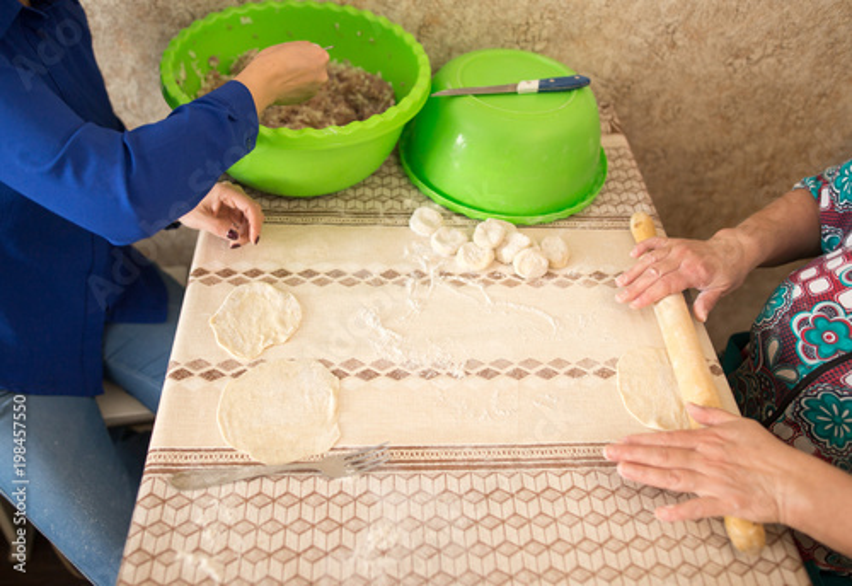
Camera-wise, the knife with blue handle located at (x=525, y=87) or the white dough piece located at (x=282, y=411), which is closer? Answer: The white dough piece.
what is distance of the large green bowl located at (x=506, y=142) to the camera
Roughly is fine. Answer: Approximately 108 cm.
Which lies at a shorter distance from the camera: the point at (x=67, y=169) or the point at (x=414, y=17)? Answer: The point at (x=67, y=169).
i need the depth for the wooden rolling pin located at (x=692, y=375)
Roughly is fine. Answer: Approximately 96 cm.
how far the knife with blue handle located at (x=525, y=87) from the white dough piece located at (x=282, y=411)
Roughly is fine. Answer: Approximately 53 cm.
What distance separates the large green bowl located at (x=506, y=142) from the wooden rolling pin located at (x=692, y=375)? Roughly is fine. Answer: Approximately 37 cm.
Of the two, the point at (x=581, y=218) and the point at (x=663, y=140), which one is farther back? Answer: The point at (x=663, y=140).
